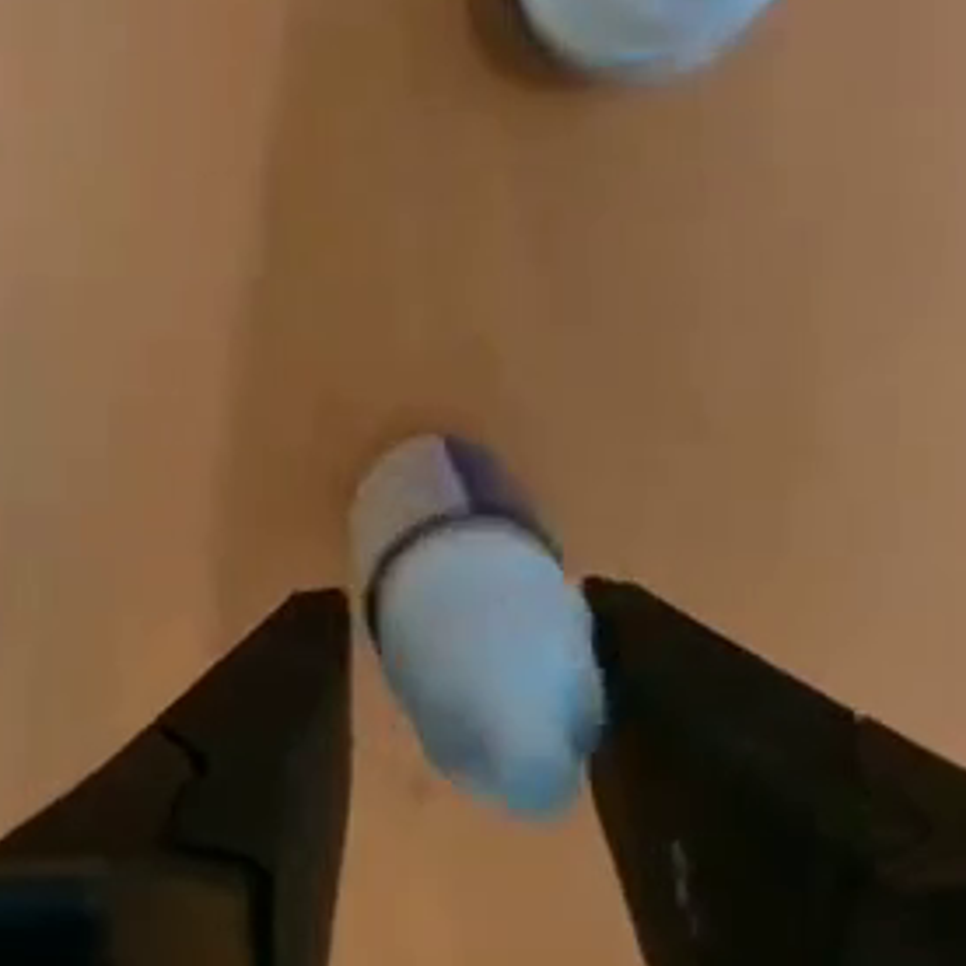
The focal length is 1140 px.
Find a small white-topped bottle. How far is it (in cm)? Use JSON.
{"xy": [470, 624], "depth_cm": 9.1}
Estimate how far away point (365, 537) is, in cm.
11.2
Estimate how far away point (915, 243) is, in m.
0.119
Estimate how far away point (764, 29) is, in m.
0.112
